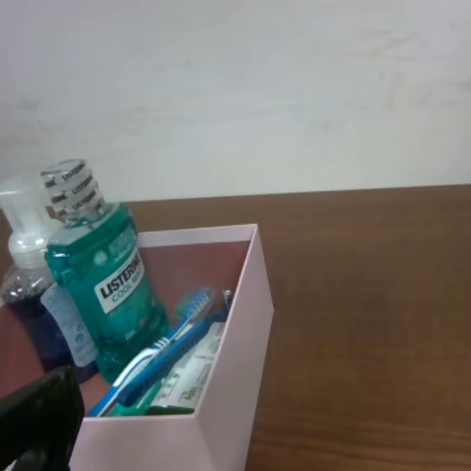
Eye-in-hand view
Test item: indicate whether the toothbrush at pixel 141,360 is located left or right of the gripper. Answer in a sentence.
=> To reach the toothbrush at pixel 141,360, the hand has to go left.
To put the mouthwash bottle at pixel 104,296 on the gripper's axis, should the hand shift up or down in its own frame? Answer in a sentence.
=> In the tool frame, pointing straight at the mouthwash bottle at pixel 104,296 requires the gripper to move down.
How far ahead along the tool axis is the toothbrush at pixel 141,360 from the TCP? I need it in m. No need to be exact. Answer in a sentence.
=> Along the tool axis, the toothbrush at pixel 141,360 sits beyond the tool tip by 0.19 m.
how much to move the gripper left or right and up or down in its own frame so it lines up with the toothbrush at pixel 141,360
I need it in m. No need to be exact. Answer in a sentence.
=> The sideways and vertical offset from the gripper's axis to the toothbrush at pixel 141,360 is 0.11 m to the left and 0.15 m down.
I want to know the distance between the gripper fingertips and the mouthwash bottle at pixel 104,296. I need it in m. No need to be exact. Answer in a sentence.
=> The Euclidean distance from the gripper fingertips to the mouthwash bottle at pixel 104,296 is 0.25 m.
